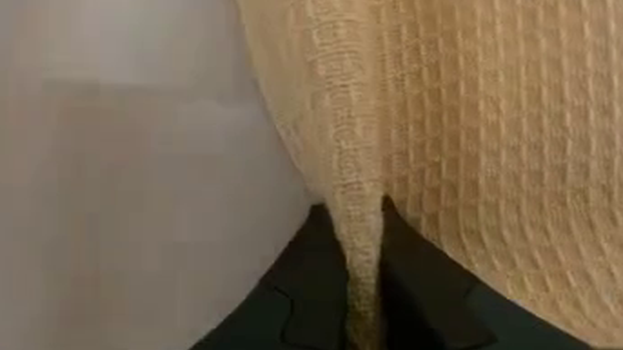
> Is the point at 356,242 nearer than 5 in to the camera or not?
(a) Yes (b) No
a
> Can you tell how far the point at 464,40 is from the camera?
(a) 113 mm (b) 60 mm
a
